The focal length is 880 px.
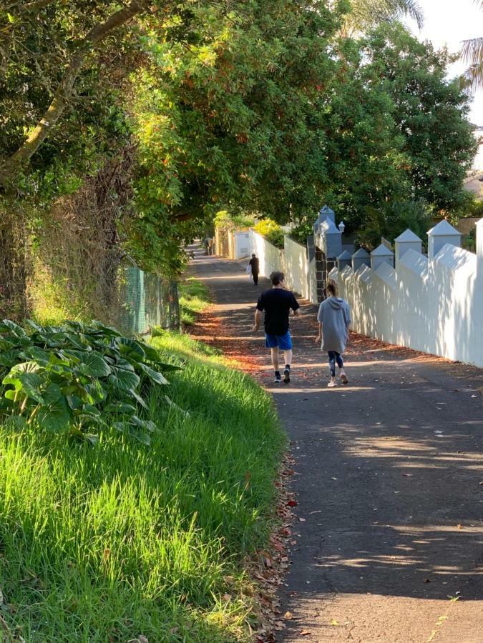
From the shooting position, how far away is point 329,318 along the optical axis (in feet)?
44.1

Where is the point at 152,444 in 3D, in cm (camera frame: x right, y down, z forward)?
(-67, 93, 662)

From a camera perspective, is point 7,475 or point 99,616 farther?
point 7,475

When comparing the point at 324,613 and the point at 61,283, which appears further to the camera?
the point at 61,283

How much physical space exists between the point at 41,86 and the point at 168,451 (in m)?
4.34

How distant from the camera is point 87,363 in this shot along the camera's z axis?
7250mm

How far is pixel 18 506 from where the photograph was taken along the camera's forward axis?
16.1 feet

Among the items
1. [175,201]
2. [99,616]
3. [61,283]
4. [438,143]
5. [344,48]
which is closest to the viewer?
[99,616]

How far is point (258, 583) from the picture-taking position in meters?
5.25

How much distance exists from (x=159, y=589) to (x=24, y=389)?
231 centimetres

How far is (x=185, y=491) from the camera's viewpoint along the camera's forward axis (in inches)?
225

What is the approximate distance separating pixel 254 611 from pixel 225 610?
249 millimetres

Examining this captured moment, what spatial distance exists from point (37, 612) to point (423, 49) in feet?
107

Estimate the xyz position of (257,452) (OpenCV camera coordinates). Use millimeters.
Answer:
(140, 1169, 7816)

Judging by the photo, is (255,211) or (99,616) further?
(255,211)

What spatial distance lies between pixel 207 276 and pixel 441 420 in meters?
43.3

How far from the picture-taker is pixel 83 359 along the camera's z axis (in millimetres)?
7344

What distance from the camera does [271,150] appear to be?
17750 millimetres

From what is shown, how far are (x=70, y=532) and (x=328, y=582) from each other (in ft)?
5.58

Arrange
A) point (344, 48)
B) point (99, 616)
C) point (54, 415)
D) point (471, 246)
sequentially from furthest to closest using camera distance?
point (471, 246), point (344, 48), point (54, 415), point (99, 616)

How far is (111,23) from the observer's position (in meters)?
8.00

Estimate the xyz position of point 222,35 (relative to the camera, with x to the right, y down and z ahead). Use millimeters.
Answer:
(-330, -4897, 15000)

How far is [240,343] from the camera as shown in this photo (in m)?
23.8
